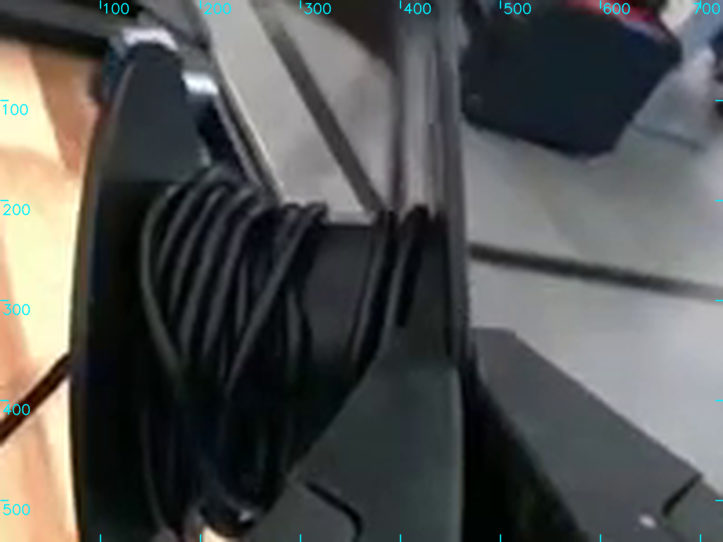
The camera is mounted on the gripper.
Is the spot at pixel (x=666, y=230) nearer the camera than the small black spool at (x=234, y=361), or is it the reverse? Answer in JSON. {"value": "small black spool at (x=234, y=361)"}
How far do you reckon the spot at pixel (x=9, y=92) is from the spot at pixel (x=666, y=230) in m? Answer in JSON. {"value_m": 2.713}
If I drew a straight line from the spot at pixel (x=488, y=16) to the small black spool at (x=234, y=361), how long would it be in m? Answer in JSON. {"value_m": 3.008}
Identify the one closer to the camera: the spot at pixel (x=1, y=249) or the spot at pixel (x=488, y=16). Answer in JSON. {"value": "spot at pixel (x=1, y=249)"}
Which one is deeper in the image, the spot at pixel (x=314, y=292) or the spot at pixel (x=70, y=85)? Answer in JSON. {"value": "spot at pixel (x=70, y=85)"}
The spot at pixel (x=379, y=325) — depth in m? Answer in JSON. {"value_m": 0.118}
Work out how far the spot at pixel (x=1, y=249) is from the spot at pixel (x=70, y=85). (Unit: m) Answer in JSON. {"value_m": 0.160}
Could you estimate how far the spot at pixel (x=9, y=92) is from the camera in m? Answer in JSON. {"value_m": 0.619}
